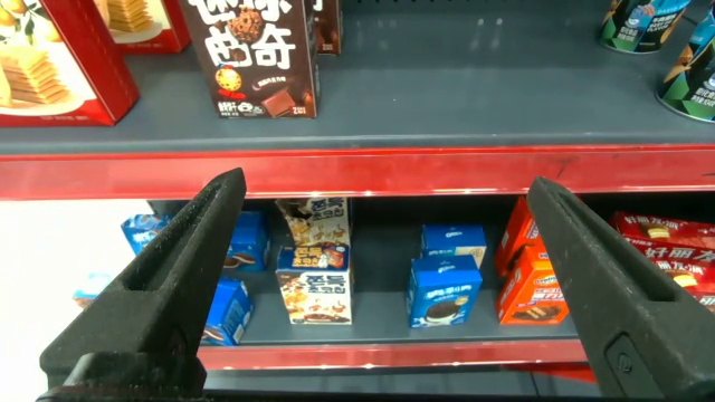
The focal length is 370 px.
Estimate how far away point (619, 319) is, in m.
0.078
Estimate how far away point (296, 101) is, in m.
0.313
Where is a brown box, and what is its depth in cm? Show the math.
Location: (251, 35)
Edge pixels: (199, 59), (314, 59)
Size in the image = 314 - 199 = 115 px
True size ~ 9.1 cm
Depth = focal length * true size / size in the image = 370 * 9.1 / 115 = 29.3 cm
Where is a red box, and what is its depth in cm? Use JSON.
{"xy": [68, 87], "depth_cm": 29.3}
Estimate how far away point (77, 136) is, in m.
0.311
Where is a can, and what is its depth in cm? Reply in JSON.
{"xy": [641, 20], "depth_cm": 38.7}
